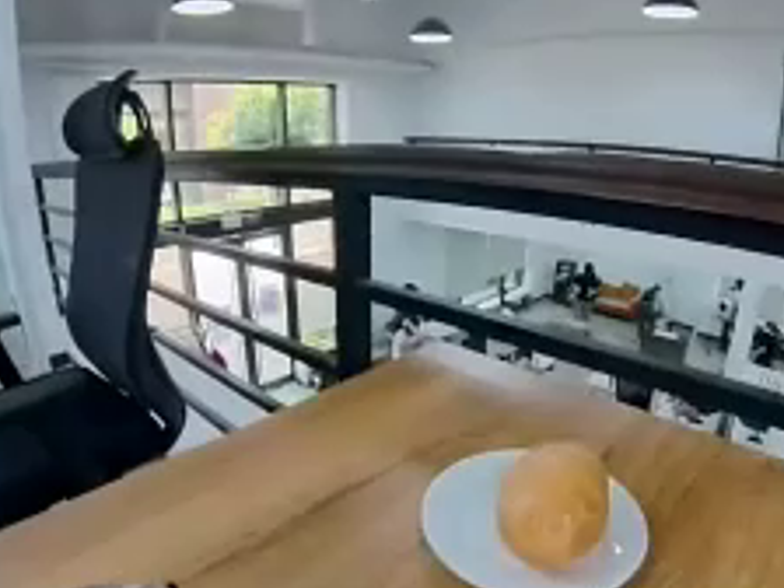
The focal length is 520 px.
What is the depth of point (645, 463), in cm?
41.1
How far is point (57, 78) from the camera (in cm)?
442.6
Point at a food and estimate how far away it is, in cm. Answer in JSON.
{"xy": [558, 498], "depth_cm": 30.4}
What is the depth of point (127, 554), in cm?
32.8
